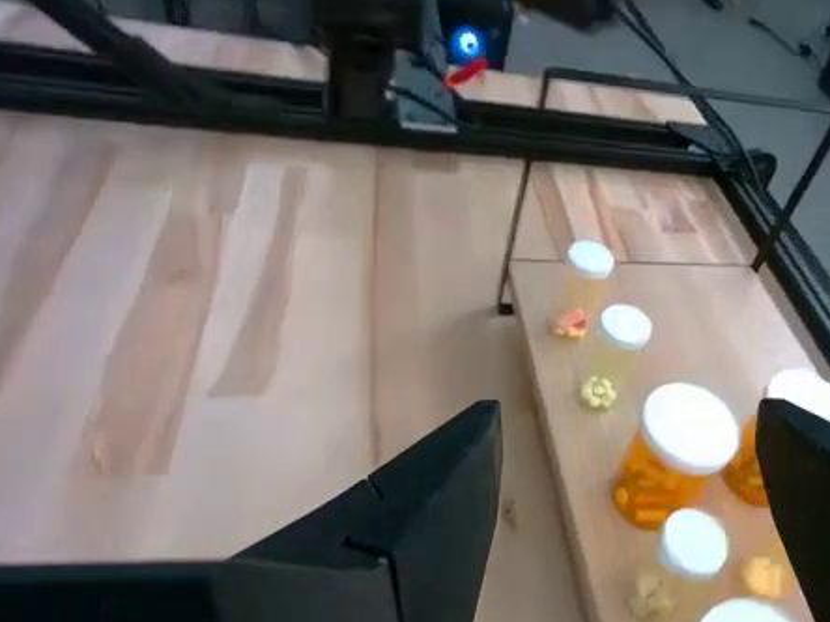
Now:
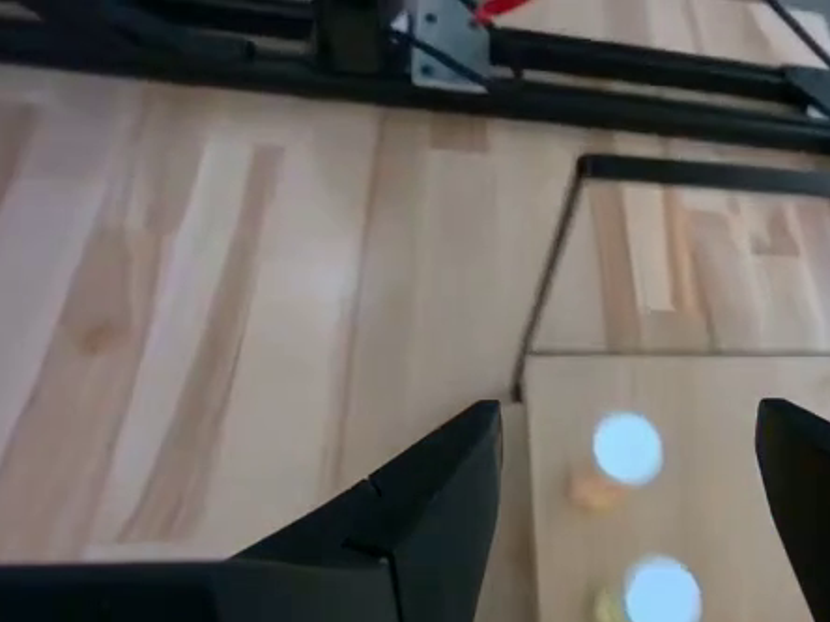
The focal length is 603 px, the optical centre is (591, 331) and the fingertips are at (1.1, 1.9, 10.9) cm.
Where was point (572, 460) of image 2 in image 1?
[550, 315]
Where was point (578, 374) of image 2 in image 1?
[546, 271]
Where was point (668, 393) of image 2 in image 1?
[611, 282]
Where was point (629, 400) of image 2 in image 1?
[584, 285]
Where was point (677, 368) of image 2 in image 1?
[615, 270]
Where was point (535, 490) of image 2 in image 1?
[529, 335]
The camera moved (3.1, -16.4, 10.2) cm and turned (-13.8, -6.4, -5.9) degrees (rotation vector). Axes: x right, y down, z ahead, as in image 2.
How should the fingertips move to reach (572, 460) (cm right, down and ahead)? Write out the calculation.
In image 1: (550, 315)
Lens distortion: small
Corrected for the turn = (550, 315) rotated by (13.8, 6.4, 5.9) degrees = (627, 165)
Parallax in y = 165 - 460 = -295 px
Pixels from centre = 165 - 331 = -166 px
Depth = (focal length × move down - pixels from centre × move ahead) / parallax = (603 × (-16.4) - (-166) × 10.2) / (-295) = (-9889.2 - (-1693.2)) / (-295) = -8196 / (-295) = 27.8 cm
Right of the camera = (x - centre x) × depth / focal length = (572 - 591) × 27.8 / 603 = -0.9 cm
Down from the camera = (y - centre y) × depth / focal length = (460 - 331) × 27.8 / 603 = 5.9 cm
From the fingertips = (right, down, depth) - fingertips = (-0.9, 5.9, 27.8) - (1.1, 1.9, 10.9) = (-2.0, 4.0, 16.9) cm
Is that point where the fingertips would close? no
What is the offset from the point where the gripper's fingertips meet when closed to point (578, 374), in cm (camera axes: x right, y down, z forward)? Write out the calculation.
In image 1: (546, 271)
Lens distortion: small
Corrected for the turn = (546, 271) rotated by (13.8, 6.4, 5.9) degrees = (628, 117)
Parallax in y = 117 - 374 = -257 px
Pixels from centre = 117 - 331 = -214 px
Depth = (focal length × move down - pixels from centre × move ahead) / parallax = (603 × (-16.4) - (-214) × 10.2) / (-257) = (-9889.2 - (-2182.8)) / (-257) = -7706.4 / (-257) = 30.0 cm
Right of the camera = (x - centre x) × depth / focal length = (578 - 591) × 30.0 / 603 = -0.6 cm
Down from the camera = (y - centre y) × depth / focal length = (374 - 331) × 30.0 / 603 = 2.1 cm
From the fingertips = (right, down, depth) - fingertips = (-0.6, 2.1, 30.0) - (1.1, 1.9, 10.9) = (-1.7, 0.2, 19.1) cm
Is that point where the fingertips would close? no
